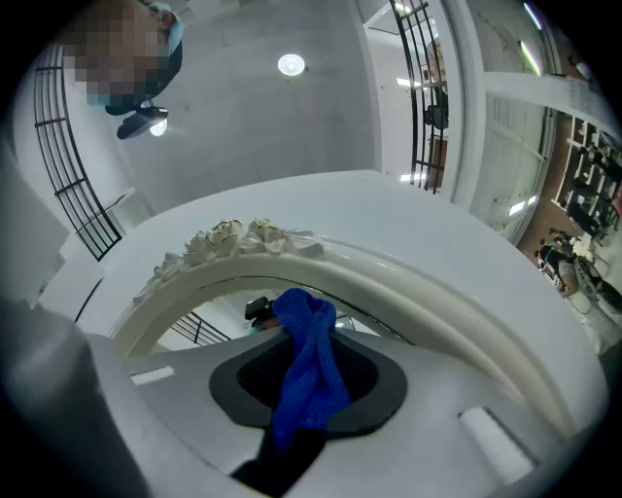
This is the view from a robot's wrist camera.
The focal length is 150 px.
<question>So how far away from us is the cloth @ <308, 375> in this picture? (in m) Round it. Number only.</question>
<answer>0.07</answer>
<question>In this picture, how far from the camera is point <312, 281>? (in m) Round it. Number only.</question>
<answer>0.15</answer>
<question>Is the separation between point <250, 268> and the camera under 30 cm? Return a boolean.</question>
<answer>True</answer>
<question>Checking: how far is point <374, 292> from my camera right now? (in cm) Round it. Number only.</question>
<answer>11</answer>
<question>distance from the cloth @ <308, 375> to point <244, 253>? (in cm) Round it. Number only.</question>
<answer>15</answer>
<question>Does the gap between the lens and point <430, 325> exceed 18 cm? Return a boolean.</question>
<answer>False</answer>
